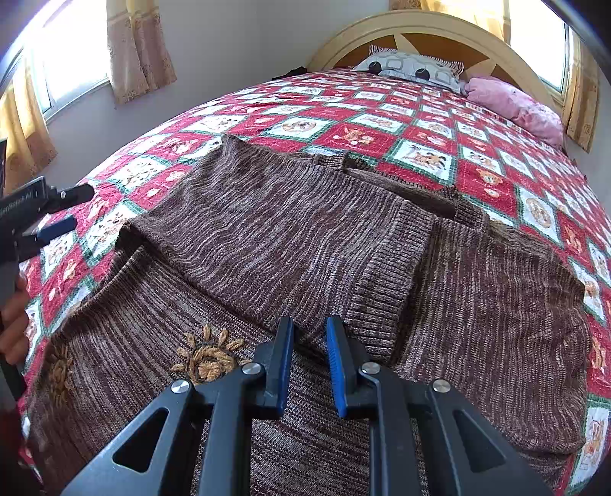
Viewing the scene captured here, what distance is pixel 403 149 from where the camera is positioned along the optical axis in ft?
0.86

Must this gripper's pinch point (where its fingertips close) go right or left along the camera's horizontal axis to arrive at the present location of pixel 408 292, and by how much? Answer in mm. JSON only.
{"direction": "right", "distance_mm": 54}

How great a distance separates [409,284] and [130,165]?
46.9cm

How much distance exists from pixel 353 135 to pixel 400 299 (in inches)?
9.94

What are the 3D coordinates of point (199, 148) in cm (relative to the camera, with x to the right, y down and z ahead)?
(-16.8, -17.4, 30.4)

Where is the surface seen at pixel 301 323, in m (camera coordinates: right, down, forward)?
(-0.003, 0.031, 0.117)

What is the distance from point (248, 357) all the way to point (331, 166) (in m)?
0.18

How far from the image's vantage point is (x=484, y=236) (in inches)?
5.85

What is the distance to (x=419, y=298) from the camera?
126 millimetres

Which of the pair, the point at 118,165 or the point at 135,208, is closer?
the point at 135,208

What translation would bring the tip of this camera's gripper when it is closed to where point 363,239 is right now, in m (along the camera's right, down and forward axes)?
(0.035, -0.051, 0.021)

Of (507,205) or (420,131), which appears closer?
(507,205)

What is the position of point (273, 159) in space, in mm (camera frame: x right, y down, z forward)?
(-36, -104, 222)

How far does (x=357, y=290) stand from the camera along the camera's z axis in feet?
0.40

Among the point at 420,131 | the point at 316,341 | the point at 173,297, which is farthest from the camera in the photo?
the point at 420,131

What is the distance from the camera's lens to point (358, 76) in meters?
0.80

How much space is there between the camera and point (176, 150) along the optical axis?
0.32m

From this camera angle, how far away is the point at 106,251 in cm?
17.7

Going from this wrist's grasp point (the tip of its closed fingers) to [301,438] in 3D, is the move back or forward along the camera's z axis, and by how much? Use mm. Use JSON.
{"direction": "back", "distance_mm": 44}

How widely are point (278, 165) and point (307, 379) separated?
190 mm

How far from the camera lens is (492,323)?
0.347 feet

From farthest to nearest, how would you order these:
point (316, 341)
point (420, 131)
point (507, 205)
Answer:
point (420, 131), point (507, 205), point (316, 341)

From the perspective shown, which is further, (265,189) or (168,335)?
(265,189)

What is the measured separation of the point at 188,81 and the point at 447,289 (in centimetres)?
170.5

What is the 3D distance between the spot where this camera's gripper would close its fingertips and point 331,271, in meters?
0.03

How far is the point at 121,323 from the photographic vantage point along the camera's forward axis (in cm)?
12.2
